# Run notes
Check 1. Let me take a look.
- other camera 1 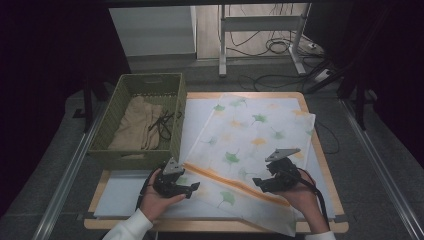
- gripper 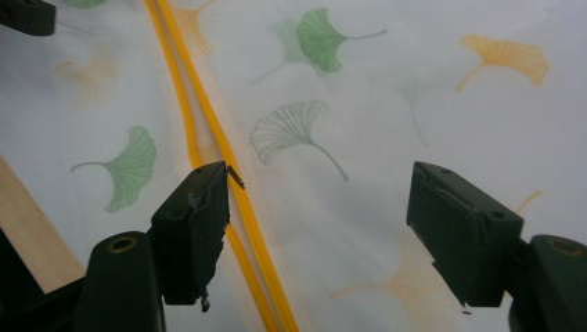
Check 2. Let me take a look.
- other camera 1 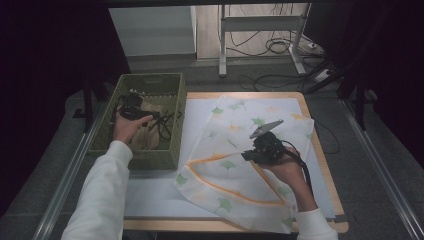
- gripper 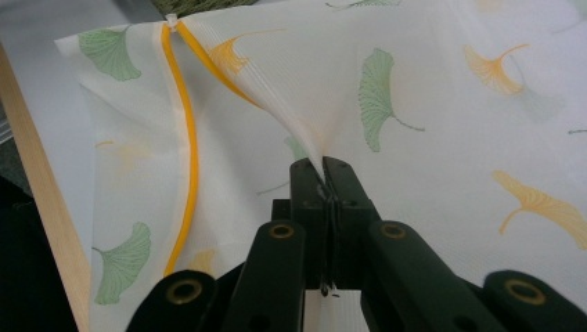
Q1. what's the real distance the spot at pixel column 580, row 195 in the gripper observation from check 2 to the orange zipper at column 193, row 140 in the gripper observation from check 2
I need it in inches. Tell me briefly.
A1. 11 inches or so.

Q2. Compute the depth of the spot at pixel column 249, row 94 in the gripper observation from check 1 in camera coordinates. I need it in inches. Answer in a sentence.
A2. The camera is 8 inches from the spot at pixel column 249, row 94 in the gripper observation from check 1.

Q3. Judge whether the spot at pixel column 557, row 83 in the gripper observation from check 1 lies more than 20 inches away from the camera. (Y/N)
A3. N

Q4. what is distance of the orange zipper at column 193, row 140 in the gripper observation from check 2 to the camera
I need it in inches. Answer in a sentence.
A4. It's roughly 9 inches from the lens.

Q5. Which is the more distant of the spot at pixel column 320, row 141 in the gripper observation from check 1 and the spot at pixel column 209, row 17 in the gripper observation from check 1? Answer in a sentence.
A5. The spot at pixel column 209, row 17 in the gripper observation from check 1, it's more distant.

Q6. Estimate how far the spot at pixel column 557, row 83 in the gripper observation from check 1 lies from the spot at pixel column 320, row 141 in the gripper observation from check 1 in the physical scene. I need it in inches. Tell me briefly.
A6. Looks like 6 inches.

